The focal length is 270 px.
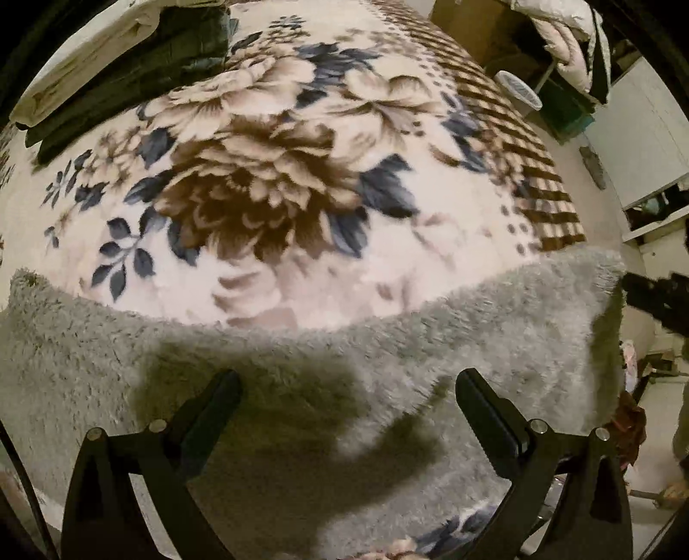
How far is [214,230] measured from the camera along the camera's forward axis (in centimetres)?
15.8

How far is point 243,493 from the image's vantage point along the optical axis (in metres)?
0.110

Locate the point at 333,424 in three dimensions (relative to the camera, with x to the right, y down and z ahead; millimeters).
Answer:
(-7, 72, 130)

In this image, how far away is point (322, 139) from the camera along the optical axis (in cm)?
18.2

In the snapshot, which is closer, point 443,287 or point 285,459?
point 285,459

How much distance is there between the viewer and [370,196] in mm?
180

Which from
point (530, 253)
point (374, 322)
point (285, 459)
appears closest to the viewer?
point (285, 459)

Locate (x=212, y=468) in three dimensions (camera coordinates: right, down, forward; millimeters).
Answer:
(-77, 103, 113)

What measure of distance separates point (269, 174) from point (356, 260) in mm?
90

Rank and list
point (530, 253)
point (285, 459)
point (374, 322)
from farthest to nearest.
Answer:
point (530, 253) > point (374, 322) > point (285, 459)

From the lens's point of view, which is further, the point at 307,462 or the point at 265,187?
the point at 265,187

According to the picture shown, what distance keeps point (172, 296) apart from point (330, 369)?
11.4cm

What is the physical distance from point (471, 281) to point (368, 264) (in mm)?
80

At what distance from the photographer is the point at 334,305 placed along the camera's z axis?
16.3 cm

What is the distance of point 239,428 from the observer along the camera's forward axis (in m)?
0.122

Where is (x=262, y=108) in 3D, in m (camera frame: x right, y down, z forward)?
(-0.073, -0.160, 0.181)

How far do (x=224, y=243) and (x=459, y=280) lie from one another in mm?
166

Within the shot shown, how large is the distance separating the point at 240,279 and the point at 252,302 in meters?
0.017

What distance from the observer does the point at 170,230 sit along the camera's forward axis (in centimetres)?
15.3

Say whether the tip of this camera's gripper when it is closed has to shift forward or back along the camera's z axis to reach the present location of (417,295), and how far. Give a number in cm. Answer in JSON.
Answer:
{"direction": "forward", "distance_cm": 4.1}

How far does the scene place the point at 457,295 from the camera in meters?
0.176

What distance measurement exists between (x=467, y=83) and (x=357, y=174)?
0.234 metres

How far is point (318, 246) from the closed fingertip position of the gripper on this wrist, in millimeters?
77

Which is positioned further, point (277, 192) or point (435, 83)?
point (435, 83)

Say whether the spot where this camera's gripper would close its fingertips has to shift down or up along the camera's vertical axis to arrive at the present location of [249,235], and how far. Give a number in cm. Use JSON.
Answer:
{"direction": "up", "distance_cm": 7.2}

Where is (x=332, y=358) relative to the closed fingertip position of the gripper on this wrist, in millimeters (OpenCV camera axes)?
(-7, 2, 10)

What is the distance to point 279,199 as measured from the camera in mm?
169
